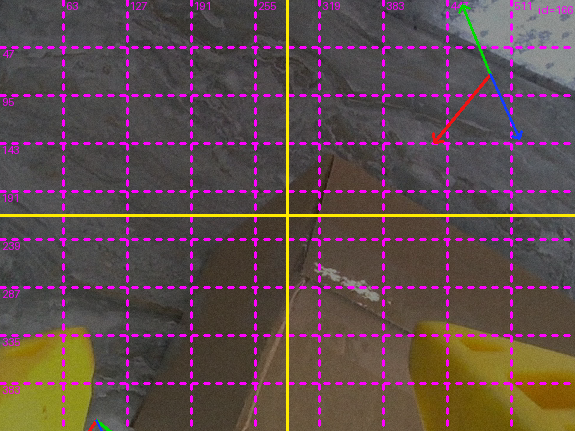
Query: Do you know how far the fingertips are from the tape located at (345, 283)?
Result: 106 mm
